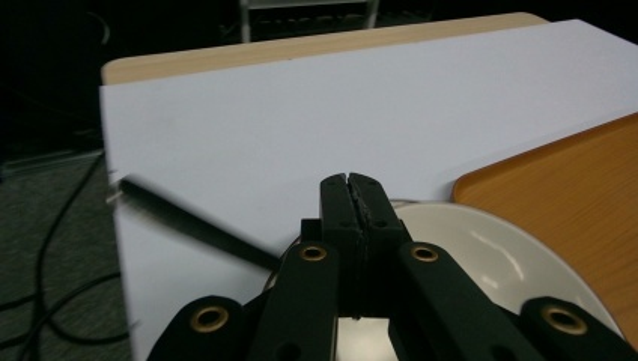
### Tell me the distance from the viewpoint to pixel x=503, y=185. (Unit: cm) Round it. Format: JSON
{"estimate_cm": 27}

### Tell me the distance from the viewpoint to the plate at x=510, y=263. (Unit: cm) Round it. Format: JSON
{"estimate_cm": 15}

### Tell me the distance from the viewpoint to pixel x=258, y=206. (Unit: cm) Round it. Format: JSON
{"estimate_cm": 24}

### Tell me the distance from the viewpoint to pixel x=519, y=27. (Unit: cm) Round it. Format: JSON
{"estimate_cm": 56}

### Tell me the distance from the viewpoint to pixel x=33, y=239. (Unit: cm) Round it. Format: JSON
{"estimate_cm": 92}

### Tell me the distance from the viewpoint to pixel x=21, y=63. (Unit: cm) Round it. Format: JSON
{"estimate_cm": 97}

